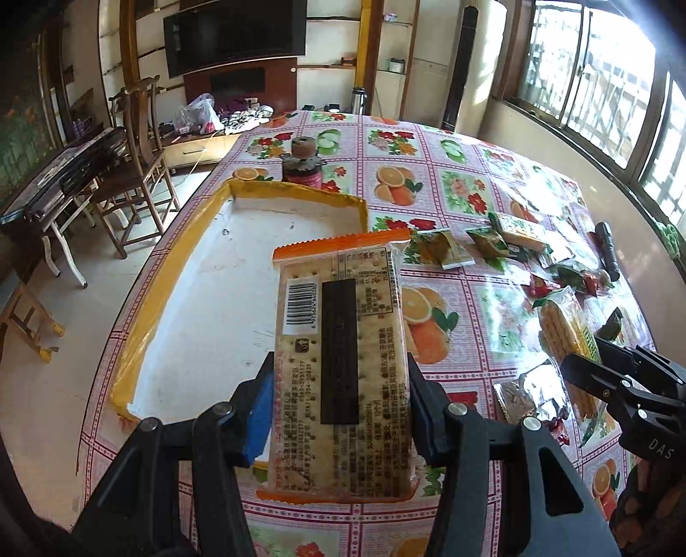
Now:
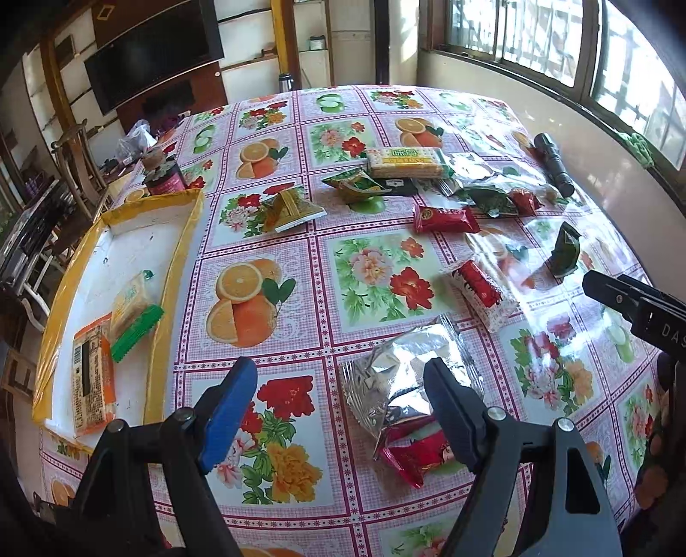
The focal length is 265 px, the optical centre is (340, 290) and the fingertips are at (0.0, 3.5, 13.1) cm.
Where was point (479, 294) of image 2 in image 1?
[565, 348]
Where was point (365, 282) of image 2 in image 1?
[503, 326]
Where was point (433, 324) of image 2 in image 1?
[545, 364]
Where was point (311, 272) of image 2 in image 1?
[469, 310]
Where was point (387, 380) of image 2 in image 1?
[532, 397]
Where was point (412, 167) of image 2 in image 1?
[528, 240]
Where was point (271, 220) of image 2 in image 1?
[427, 253]
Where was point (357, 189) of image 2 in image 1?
[497, 249]
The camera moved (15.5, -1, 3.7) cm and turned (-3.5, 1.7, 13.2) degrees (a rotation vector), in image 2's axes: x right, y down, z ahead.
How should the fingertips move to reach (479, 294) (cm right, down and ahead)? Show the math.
Same point in image 1: (565, 348)
Lens distortion: too large to triangulate
Estimated depth ≈ 18.9 cm
Right of the camera ≈ 11.0 cm
Down from the camera ≈ 0.3 cm
Offset = (right, down, depth) - fingertips = (11.0, 0.3, 18.9) - (0.0, 3.5, 13.1) = (11.0, -3.2, 5.8) cm
If I closed now, would that point be between the fingertips? no
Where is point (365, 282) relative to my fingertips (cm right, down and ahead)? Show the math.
Same point in image 1: (503, 326)
Lens distortion: too large to triangulate
Estimated depth ≈ 21.9 cm
Right of the camera = (x - centre x) * depth / focal length = (365 - 340) * 21.9 / 265 = 2.1 cm
Down from the camera = (y - centre y) * depth / focal length = (282 - 290) * 21.9 / 265 = -0.7 cm
Offset = (right, down, depth) - fingertips = (2.1, -0.7, 21.9) - (0.0, 3.5, 13.1) = (2.1, -4.2, 8.8) cm
If I closed now, would that point be between the fingertips? no
